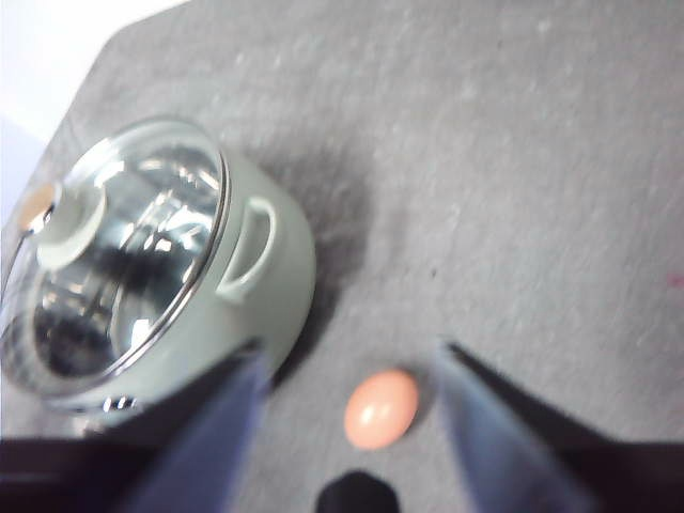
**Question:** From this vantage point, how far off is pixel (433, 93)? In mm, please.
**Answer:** 466 mm

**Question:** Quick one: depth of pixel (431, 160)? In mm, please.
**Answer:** 432 mm

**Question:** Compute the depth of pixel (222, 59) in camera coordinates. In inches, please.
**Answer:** 27.4 in

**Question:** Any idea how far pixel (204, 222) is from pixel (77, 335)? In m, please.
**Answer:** 0.148 m

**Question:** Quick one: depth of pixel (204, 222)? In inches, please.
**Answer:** 18.7 in

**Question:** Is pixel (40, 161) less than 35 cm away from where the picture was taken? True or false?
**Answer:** false

